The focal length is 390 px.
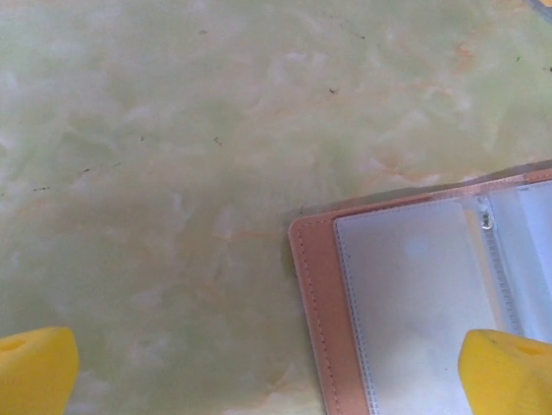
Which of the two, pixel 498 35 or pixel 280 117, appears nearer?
pixel 280 117

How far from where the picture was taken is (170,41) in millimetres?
156

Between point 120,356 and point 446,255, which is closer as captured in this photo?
point 120,356

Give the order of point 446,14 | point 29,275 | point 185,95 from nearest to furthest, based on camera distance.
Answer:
point 29,275, point 185,95, point 446,14

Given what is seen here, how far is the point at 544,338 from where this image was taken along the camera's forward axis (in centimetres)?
15.3

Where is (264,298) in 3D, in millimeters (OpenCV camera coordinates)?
(-4, 34, 144)

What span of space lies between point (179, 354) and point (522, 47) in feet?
0.659

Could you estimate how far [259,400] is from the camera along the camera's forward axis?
0.137 metres

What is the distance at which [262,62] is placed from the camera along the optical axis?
16.1 cm

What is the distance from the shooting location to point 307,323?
0.144 metres

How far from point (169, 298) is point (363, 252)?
0.076 m

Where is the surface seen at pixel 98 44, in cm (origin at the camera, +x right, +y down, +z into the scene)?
(-7.1, -6.6, 15.1)

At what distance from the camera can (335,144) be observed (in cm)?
15.9

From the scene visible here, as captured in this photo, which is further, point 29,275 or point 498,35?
point 498,35

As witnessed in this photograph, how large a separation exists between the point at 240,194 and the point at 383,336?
0.252 feet

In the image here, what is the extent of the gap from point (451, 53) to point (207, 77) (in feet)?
0.361

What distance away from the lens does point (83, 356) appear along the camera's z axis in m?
0.131

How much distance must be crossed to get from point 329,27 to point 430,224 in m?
0.095

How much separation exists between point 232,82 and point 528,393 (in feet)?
0.448

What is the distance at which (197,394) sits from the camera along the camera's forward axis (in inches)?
5.30

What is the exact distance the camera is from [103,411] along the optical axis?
5.09 inches

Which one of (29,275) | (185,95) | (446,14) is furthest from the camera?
(446,14)

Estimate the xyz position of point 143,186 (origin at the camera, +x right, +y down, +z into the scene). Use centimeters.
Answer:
(-5.0, -0.8, 14.4)
